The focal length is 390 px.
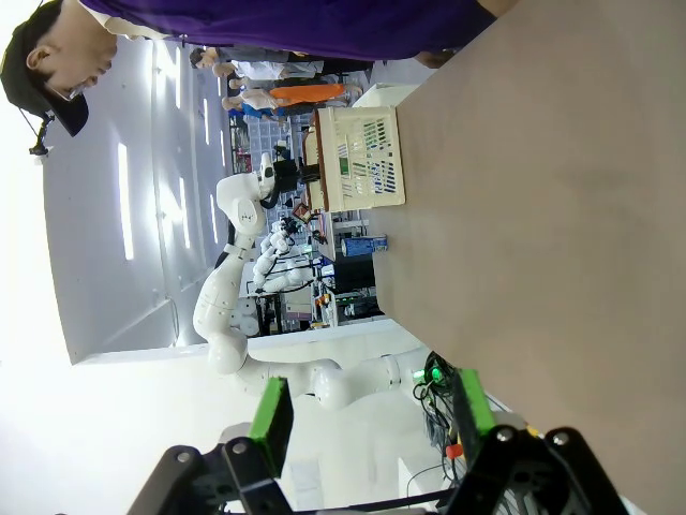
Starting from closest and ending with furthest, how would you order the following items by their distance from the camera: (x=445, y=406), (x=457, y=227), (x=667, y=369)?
(x=667, y=369), (x=457, y=227), (x=445, y=406)

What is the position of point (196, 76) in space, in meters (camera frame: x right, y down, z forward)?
(-1.992, -2.748, 4.876)

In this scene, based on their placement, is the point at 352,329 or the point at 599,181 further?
the point at 352,329

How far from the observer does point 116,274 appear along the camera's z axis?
2504mm

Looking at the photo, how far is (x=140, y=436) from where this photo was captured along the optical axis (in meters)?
1.86

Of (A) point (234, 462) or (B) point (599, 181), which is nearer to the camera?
(A) point (234, 462)

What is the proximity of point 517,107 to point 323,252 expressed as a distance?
8.862 feet

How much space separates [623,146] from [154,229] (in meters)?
3.73

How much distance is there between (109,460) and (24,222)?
1446 millimetres

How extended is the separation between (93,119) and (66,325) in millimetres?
1392

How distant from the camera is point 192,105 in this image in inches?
185.61

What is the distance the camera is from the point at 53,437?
180.1 centimetres

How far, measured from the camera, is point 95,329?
2.09 metres

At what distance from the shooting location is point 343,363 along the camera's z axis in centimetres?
192.8

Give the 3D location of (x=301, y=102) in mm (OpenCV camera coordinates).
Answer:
(-328, -1579, 3463)

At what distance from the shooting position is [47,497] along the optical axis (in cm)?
186.5

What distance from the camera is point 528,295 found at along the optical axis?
47.5cm

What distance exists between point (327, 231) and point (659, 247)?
274.9 centimetres

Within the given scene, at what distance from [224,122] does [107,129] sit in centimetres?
408.3

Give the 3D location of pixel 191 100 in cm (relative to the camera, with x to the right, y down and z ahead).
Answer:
(-195.1, -227.5, 468.5)

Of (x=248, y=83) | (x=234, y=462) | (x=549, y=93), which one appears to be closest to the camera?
(x=234, y=462)

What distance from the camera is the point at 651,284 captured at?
0.27 m

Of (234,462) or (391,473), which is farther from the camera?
(391,473)
